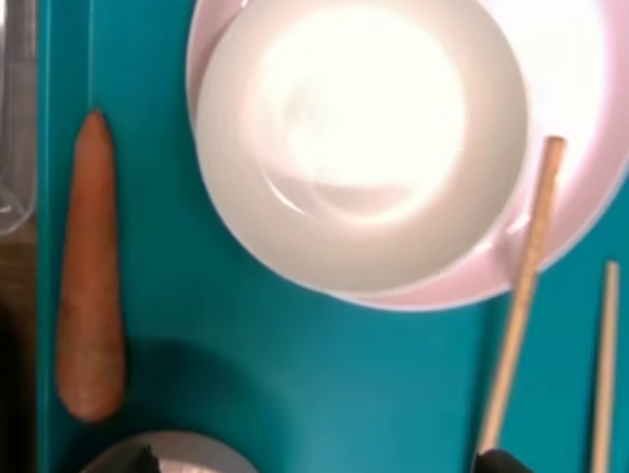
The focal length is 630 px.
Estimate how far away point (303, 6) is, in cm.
25.4
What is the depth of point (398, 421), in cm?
30.4
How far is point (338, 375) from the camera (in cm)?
29.6
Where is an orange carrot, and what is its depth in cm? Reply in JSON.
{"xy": [91, 365], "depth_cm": 26.0}
